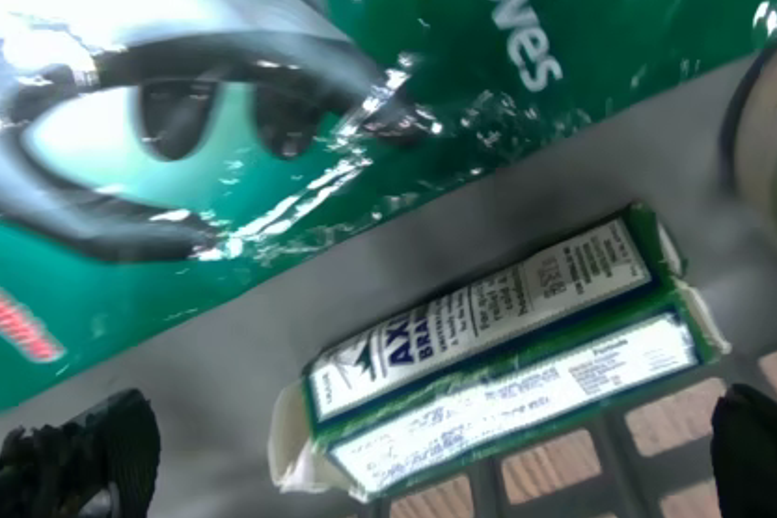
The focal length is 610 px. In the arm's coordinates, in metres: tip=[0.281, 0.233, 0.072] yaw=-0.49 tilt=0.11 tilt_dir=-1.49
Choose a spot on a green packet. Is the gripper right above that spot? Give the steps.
Green packet: pixel (500, 362)
Where the gripper would land: (421, 239)
Error right in the image ≈ 0.017 m
Error up in the image ≈ -0.016 m
Image right, in the arm's axes = (cos(yaw), sin(yaw)) = (cos(-0.49), sin(-0.49)) = (0.882, -0.471)
Image up, in the arm's axes = (-sin(yaw), cos(yaw)) = (0.471, 0.882)
Move = error right × image right + error up × image up = 0.017 × (0.882, -0.471) + (-0.016) × (0.471, 0.882) = (0.007, -0.022) m
Goal = tip + move = (0.281, 0.233) + (0.007, -0.022) = (0.288, 0.211) m
Distance to move = √(0.007² + (-0.022)²) = 0.023 m
Lined up (within 0.02 m)? 0.023 ≥ 0.02, so no
